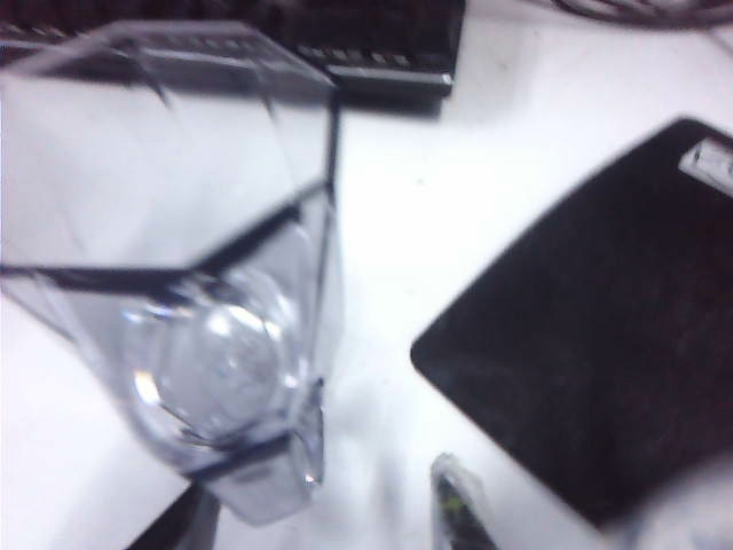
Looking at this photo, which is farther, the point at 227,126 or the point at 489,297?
the point at 227,126

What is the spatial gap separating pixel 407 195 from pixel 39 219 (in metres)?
0.156

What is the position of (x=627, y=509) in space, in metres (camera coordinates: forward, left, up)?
(0.153, -0.074, -0.069)

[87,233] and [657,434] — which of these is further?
[87,233]

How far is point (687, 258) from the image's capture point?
21.0 centimetres

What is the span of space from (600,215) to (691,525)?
12.2 cm

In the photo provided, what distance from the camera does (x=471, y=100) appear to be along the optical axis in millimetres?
273

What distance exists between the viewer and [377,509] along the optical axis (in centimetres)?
15.4

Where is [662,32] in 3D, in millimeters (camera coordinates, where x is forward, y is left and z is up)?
(314, -174, 145)

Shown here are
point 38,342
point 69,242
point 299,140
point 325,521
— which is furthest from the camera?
point 299,140

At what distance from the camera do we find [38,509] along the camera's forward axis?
15.2cm

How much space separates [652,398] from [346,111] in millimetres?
187

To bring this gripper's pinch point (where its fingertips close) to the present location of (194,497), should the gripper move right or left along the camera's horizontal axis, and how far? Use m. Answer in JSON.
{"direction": "left", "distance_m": 0.020}

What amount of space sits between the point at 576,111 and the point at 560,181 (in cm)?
5.5

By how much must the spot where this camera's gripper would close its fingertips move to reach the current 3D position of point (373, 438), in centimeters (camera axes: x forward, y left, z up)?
(7.0, -0.9, -1.5)

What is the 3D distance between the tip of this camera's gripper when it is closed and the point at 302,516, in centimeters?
6.7

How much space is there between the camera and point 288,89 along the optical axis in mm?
257

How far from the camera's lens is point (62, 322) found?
7.45 inches

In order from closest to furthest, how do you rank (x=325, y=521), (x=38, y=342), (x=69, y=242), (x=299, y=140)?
(x=325, y=521) < (x=38, y=342) < (x=69, y=242) < (x=299, y=140)

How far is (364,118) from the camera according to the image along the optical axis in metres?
0.262

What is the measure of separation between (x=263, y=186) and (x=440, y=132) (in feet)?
0.298

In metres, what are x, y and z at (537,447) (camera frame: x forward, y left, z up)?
(0.164, -0.052, -0.055)

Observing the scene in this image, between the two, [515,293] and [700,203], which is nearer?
[515,293]

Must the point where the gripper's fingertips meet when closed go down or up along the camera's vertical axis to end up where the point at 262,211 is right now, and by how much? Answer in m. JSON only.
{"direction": "up", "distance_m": 0.064}

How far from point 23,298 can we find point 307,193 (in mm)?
117

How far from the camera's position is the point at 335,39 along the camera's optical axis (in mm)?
237

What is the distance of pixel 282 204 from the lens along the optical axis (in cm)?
22.6
